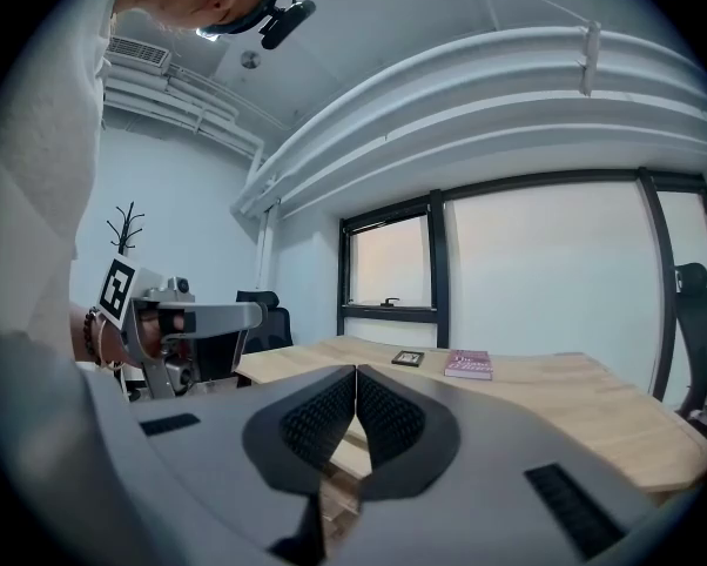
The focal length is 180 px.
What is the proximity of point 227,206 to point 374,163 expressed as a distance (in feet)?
5.633

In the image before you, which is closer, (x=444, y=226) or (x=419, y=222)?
(x=444, y=226)

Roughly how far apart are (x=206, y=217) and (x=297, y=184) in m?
1.173

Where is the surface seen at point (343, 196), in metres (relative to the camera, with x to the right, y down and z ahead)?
(-0.082, -0.680, 1.304)

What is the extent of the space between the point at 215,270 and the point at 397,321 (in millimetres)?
1916

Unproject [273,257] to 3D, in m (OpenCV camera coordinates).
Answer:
(-0.876, -0.272, 1.822)

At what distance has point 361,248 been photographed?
5.052 feet

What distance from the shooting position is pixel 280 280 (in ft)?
5.927

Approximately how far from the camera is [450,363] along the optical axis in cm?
54.4

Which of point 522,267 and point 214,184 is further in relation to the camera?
point 214,184

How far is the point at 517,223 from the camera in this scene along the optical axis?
792 mm

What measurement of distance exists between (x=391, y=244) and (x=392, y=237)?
0.186ft

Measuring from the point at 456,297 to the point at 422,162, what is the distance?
873mm

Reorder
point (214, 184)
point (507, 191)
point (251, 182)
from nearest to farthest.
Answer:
point (507, 191), point (251, 182), point (214, 184)

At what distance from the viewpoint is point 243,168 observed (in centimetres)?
179.4

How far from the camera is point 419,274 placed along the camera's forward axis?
1202 millimetres

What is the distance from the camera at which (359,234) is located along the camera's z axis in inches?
61.09

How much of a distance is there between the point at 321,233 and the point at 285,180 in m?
0.526

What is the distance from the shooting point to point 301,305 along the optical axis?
1529 mm

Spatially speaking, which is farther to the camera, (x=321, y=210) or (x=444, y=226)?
(x=321, y=210)

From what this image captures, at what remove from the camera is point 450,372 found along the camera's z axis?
498mm

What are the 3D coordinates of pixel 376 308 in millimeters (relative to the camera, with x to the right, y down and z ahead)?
(178, 198, 1363)

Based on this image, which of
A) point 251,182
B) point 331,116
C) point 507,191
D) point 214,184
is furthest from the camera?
point 214,184
